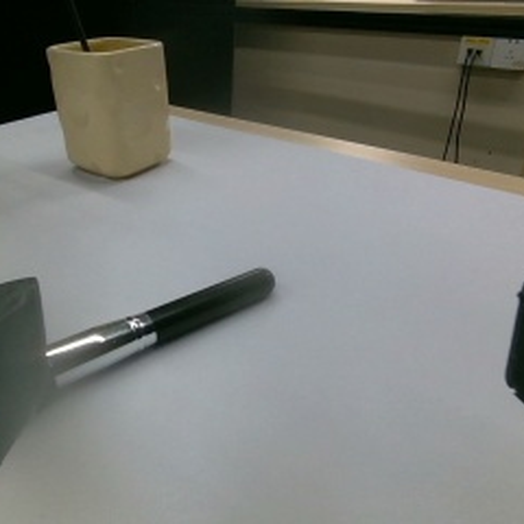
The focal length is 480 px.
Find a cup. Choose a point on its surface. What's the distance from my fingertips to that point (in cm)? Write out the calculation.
Where the fingertips would meet: at (270, 288), depth ≈ 11.2 cm
Cup: at (110, 79), depth ≈ 38.3 cm
Forward = object depth − fingertip depth = 38.3 − 11.2 = 27.1 cm
Right of the fingertips ≈ -10.8 cm
Down from the fingertips ≈ -15.3 cm
Distance = √(forward² + right² + down²) = √(27.1² + (-10.8)² + (-15.3)²) = 32.9 cm
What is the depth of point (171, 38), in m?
1.190
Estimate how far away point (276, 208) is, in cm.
37.3
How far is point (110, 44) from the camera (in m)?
0.448
